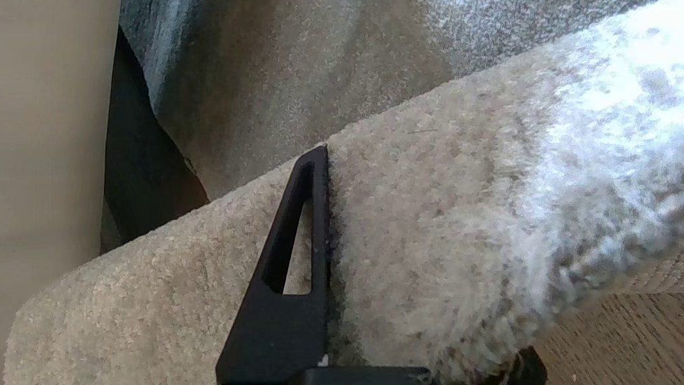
<question>Using depth, how far is point (x=43, y=111) from point (x=195, y=100) in cm? Tell me briefly.</question>
<answer>The vector from point (x=43, y=111) to point (x=195, y=100) has a length of 21.7 cm.</answer>
<question>Say whether point (x=43, y=111) is located less than 50 cm from the camera that shot this.</question>
<answer>Yes.</answer>
<question>How far away does point (x=233, y=67) sit from the point where this was shot in cm? Tell me briefly.</question>
<answer>The z-distance from the camera to point (x=233, y=67) is 36.9 cm.</answer>
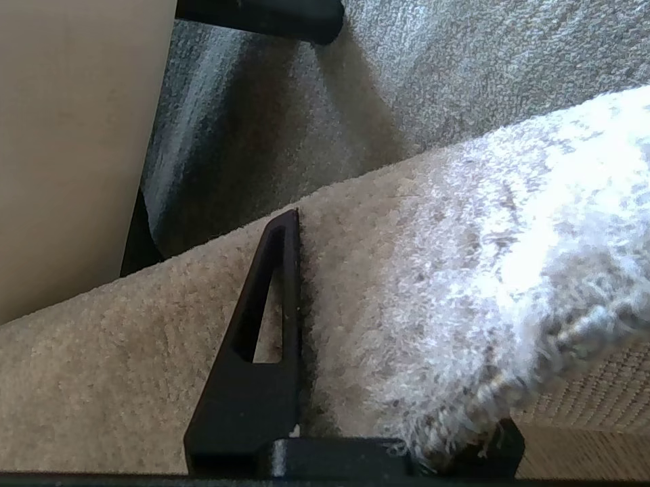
<question>Using depth, how far is point (x=297, y=151) from point (x=398, y=103) in cm? Tell me briefly.</question>
<answer>The vector from point (x=297, y=151) to point (x=398, y=103) has a length of 9.4 cm.</answer>
<question>Say whether point (x=600, y=24) is located less than 30 cm from the camera that shot this.</question>
<answer>Yes.</answer>
<question>How far away does point (x=386, y=104) sit from the point where this was shot in cm? Tell me briefly.</question>
<answer>The z-distance from the camera to point (x=386, y=104) is 29.9 cm.</answer>
